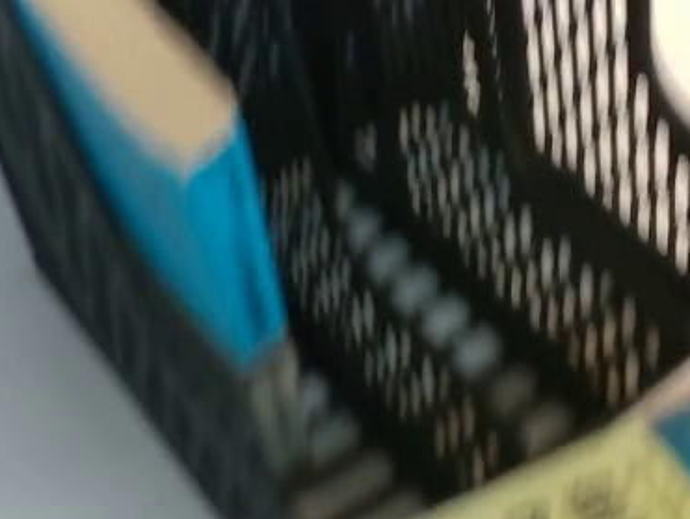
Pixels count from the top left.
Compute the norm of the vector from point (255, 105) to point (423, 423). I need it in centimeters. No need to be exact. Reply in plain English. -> In the real scene, point (255, 105) and point (423, 423) are separated by 16cm, point to point.
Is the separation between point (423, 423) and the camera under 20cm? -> No
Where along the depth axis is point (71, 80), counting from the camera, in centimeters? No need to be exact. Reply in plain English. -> Looking through the camera, point (71, 80) is about 33cm away.
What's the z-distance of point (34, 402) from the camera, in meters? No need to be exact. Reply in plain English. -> Point (34, 402) appears at a camera distance of 0.53m.
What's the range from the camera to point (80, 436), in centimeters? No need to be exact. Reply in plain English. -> In this image, the depth of point (80, 436) is roughly 51cm.
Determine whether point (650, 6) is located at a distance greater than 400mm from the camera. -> Yes
